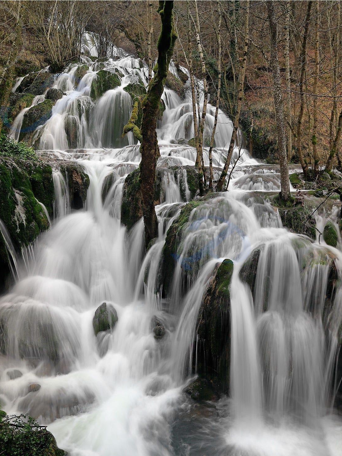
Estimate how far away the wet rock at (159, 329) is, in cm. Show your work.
Endpoints: (157, 321), (157, 339)
True size: about 36.3 cm
Size in the image = 339 - 321 = 18 px
Focal length: about 320 px
Depth = focal length * true size / size in the image = 320 * 36.3 / 18 = 645.3 cm
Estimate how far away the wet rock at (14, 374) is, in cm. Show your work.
Endpoints: (7, 375), (21, 372)
True size: about 24.1 cm
Size in the image = sqrt((21 - 7)^2 + (375 - 372)^2) = 14 px
Depth = focal length * true size / size in the image = 320 * 24.1 / 14 = 550.9 cm
